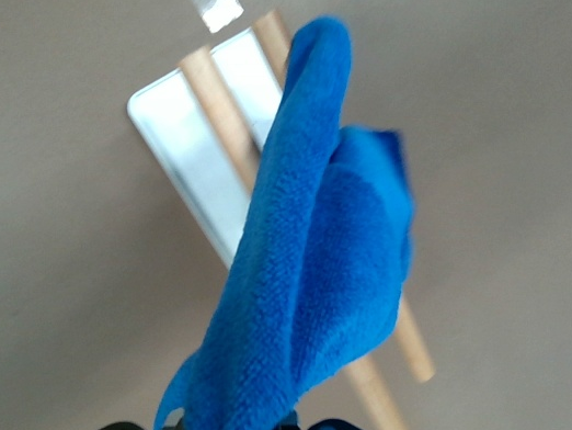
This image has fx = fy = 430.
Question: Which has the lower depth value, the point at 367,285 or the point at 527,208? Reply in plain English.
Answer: The point at 367,285 is closest.

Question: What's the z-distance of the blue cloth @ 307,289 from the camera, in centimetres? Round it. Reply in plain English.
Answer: I'd estimate 13 cm.

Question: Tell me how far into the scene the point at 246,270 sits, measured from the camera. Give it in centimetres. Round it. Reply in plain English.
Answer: Somewhere near 13 cm.

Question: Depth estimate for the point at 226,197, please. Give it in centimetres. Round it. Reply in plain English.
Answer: I'd estimate 31 cm.

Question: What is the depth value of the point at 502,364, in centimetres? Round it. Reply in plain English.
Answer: Estimated at 44 cm.

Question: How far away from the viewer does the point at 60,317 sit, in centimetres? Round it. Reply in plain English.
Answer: Close to 29 cm.

